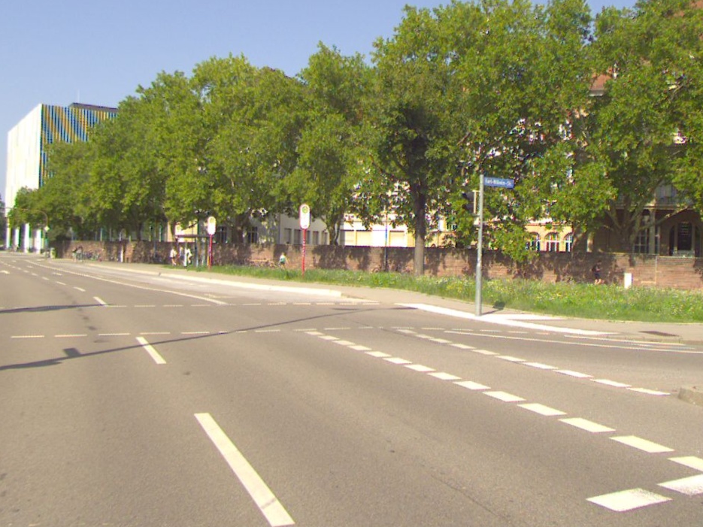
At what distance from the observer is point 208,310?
17.4 m

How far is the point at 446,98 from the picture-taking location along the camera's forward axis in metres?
35.5

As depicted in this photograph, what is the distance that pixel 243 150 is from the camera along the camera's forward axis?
5825 cm

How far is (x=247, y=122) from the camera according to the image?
6295cm

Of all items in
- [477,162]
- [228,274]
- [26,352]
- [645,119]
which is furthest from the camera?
[477,162]

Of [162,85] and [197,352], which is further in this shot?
[162,85]

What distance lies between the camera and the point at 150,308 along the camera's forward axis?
1752 centimetres

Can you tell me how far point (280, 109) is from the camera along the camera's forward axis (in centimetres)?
5433

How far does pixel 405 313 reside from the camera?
1785 cm

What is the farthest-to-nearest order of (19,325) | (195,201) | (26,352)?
(195,201)
(19,325)
(26,352)

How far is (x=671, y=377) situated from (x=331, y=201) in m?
43.5

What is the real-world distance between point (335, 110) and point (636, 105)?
852 inches

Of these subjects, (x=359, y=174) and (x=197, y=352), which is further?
(x=359, y=174)

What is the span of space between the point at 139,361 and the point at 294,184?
4314 cm

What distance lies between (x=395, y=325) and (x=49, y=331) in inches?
248

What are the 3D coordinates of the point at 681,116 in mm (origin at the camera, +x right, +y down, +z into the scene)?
(22042, -9474, 49793)

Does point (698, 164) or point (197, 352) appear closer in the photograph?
point (197, 352)

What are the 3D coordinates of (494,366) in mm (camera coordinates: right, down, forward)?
(1843, 1277, 9686)

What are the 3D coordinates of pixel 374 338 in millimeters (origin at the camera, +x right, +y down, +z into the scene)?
(395, 1215, 12583)

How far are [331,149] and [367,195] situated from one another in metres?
4.00

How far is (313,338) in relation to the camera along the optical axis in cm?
1251

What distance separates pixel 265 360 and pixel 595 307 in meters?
13.2

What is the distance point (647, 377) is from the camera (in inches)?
370
